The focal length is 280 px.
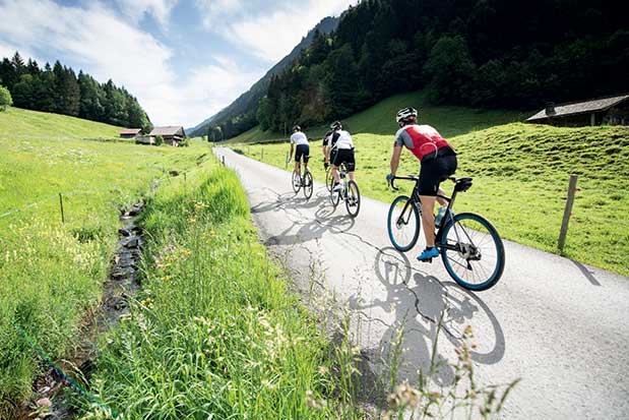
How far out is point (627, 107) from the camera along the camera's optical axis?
2984cm

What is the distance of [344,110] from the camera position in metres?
73.6

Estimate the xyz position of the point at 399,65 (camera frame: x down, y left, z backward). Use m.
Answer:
(-34.72, -20.54, -68.00)

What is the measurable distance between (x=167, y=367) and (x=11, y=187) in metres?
12.3

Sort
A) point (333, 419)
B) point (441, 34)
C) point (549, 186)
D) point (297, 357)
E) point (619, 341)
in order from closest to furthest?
1. point (333, 419)
2. point (297, 357)
3. point (619, 341)
4. point (549, 186)
5. point (441, 34)

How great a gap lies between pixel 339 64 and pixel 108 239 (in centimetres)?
8071

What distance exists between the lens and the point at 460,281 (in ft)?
13.5

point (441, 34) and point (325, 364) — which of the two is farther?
point (441, 34)

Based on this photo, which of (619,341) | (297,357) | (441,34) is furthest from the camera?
(441,34)

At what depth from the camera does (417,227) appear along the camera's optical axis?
5.12 meters

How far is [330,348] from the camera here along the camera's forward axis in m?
2.81

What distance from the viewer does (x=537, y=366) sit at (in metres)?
2.67

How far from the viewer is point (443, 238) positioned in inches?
175

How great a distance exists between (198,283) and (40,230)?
6.29 meters

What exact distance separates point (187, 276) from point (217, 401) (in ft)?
6.34

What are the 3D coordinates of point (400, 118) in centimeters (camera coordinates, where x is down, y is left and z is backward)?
(-161, -152, -497)

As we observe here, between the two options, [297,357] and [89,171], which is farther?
[89,171]

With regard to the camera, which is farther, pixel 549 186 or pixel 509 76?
pixel 509 76

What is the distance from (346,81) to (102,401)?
8178 centimetres

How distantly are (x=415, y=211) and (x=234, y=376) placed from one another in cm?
412

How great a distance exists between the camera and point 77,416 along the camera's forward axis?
2.76m

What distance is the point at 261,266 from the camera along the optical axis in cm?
413

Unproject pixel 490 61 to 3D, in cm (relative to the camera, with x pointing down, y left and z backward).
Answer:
(-2806, -3324, -5344)
